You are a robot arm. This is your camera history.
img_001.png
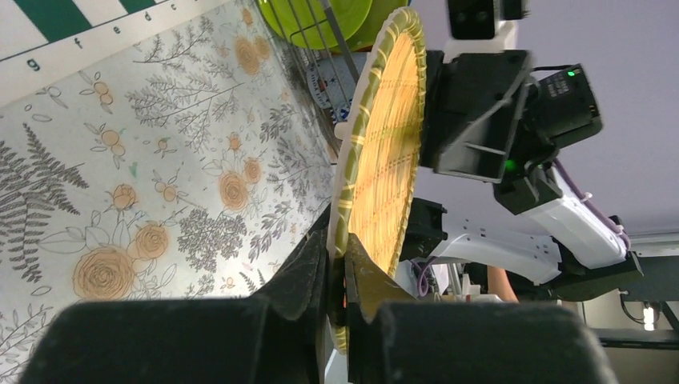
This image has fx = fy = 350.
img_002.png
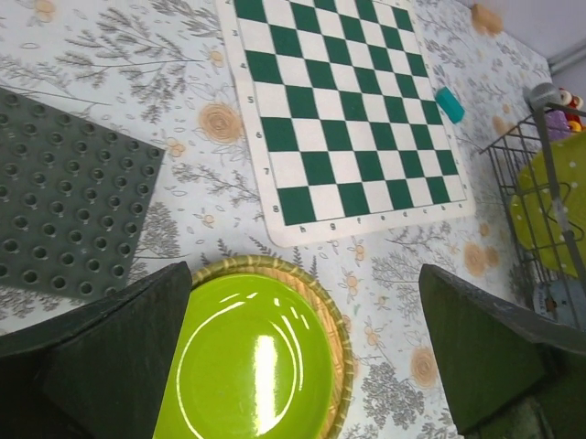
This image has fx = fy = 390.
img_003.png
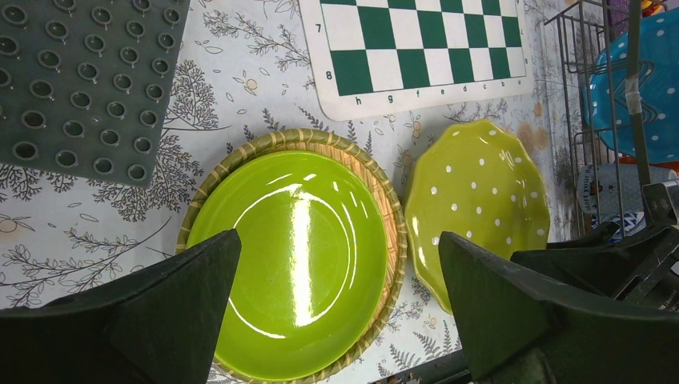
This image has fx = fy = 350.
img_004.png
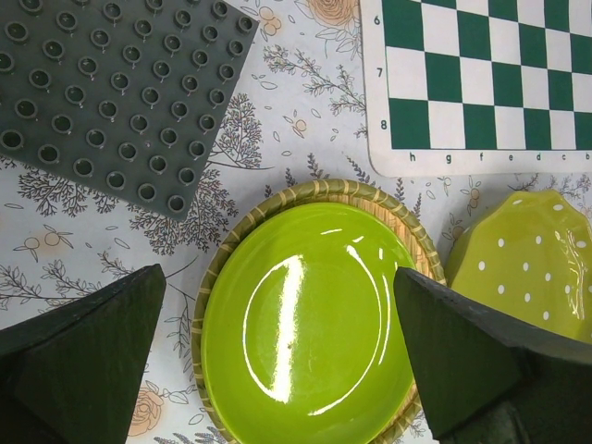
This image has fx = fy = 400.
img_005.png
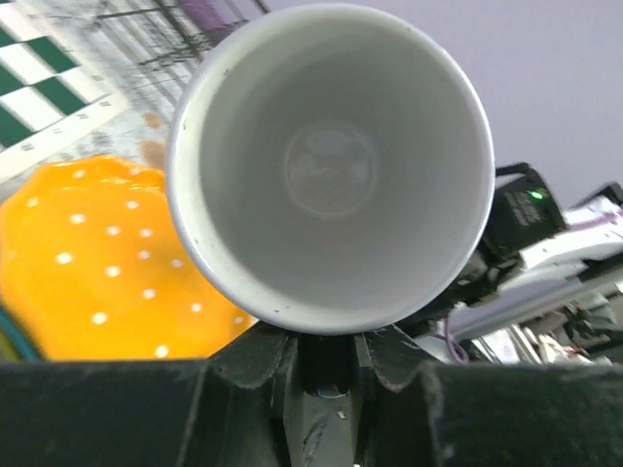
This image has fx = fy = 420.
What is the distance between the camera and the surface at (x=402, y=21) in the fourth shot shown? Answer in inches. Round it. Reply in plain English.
Estimated at 12 in.
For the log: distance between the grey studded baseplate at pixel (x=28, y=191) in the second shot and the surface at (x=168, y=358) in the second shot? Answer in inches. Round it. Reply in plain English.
Just about 8 in.
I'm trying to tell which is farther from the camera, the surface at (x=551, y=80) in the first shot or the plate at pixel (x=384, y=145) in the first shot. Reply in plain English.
That would be the surface at (x=551, y=80) in the first shot.
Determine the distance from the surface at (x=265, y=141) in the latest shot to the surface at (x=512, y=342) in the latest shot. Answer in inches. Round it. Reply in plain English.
47 in
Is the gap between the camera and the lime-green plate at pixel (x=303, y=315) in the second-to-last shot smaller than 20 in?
Yes.
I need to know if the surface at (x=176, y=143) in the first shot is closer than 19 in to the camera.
Yes.
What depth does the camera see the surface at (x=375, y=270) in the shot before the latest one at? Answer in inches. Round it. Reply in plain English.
Estimated at 10 in.
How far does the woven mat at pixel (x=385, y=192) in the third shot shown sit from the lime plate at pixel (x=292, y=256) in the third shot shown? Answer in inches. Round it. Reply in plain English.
Somewhere around 4 in.
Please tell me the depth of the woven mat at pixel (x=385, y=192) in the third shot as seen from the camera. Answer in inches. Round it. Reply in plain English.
I'd say 11 in.
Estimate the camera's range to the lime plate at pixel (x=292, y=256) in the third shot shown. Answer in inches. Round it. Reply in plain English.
It's 10 in away.
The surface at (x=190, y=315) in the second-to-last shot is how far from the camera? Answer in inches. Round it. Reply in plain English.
Maybe 9 in.
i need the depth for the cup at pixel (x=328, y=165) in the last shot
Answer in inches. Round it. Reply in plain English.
The cup at pixel (x=328, y=165) in the last shot sits about 5 in away.
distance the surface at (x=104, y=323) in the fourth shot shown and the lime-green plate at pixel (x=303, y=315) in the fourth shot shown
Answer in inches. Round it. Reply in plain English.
Close to 6 in.
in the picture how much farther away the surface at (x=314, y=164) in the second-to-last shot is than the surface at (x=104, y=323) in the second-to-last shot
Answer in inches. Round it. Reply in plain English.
Close to 6 in.
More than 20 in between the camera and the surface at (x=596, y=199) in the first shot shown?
Yes.
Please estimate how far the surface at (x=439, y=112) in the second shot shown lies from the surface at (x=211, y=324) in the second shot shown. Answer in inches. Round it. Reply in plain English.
Approximately 17 in.
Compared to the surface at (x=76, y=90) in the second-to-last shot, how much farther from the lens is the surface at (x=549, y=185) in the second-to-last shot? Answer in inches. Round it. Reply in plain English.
Approximately 7 in.
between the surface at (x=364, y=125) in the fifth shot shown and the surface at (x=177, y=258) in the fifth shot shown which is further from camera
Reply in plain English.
The surface at (x=177, y=258) in the fifth shot shown sits farther back.
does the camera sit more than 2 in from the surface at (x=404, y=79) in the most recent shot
Yes.
